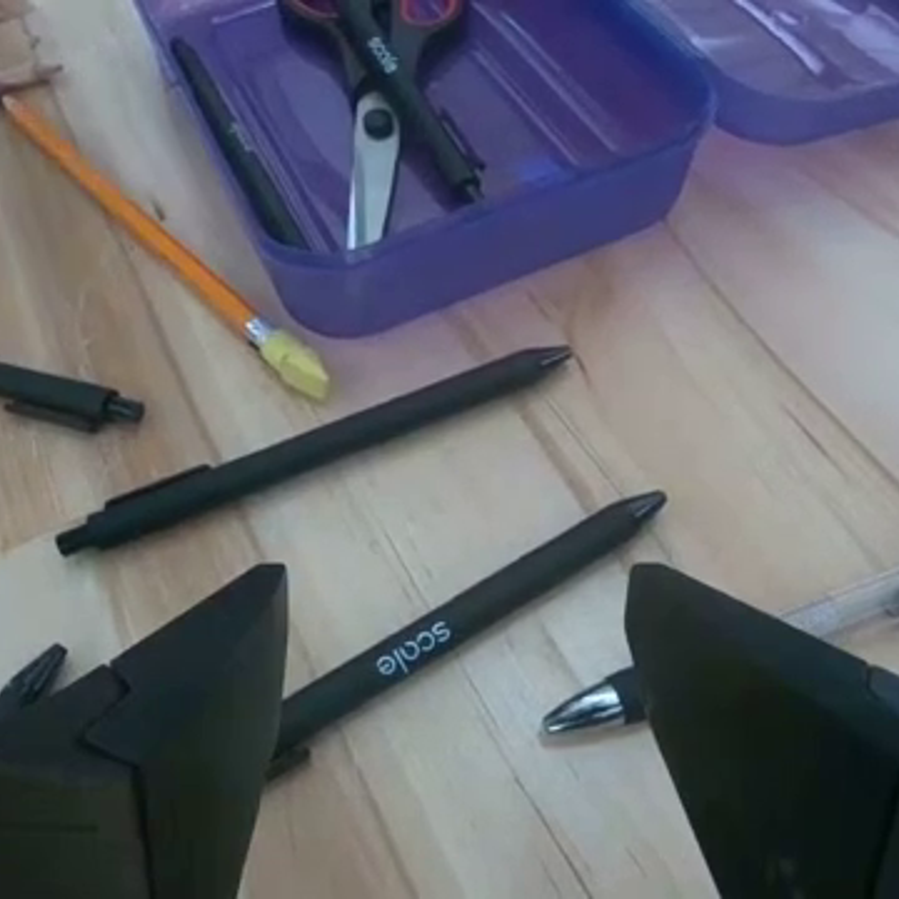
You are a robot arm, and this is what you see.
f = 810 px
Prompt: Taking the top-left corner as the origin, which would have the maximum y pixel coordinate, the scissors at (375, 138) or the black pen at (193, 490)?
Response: the black pen

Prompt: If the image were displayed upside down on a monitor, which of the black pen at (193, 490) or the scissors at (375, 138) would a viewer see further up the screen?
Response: the black pen

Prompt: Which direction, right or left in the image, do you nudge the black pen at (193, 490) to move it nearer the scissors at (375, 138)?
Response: right

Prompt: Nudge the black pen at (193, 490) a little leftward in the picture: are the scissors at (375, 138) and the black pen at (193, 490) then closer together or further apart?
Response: further apart

